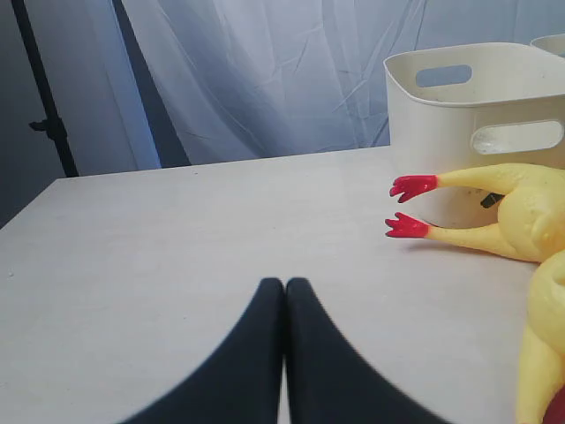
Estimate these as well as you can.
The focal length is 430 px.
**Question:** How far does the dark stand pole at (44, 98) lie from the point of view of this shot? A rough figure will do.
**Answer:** About 0.77 meters.

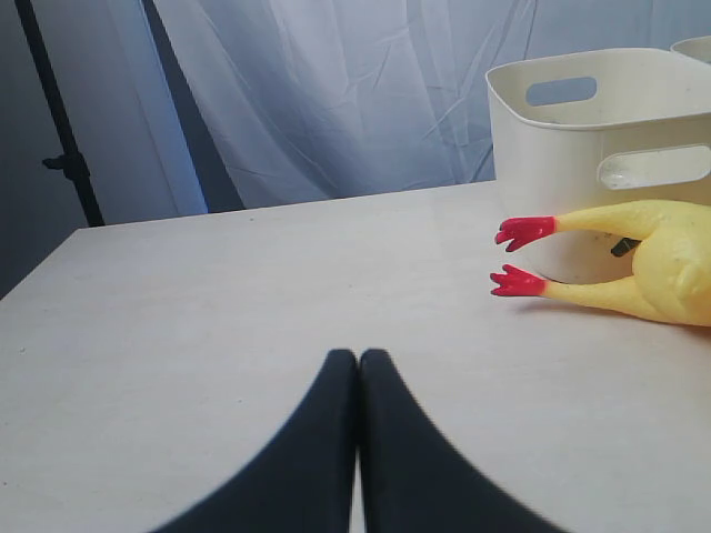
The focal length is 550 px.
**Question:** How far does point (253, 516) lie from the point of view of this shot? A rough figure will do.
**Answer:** About 0.06 meters.

